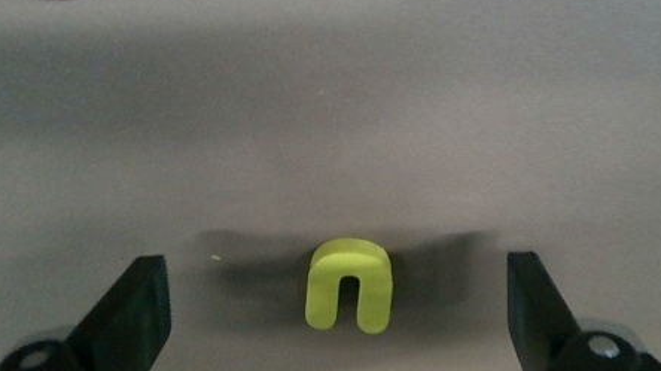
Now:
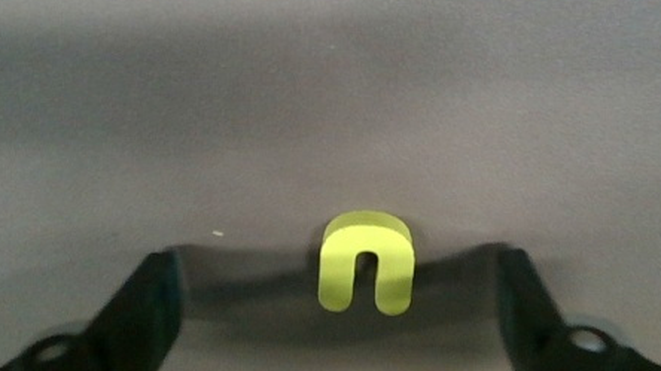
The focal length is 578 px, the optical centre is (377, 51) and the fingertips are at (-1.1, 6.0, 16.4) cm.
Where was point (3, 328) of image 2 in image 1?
[0, 316]
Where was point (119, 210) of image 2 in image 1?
[115, 202]
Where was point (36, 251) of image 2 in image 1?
[36, 239]
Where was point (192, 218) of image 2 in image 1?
[187, 209]
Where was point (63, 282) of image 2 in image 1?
[61, 270]
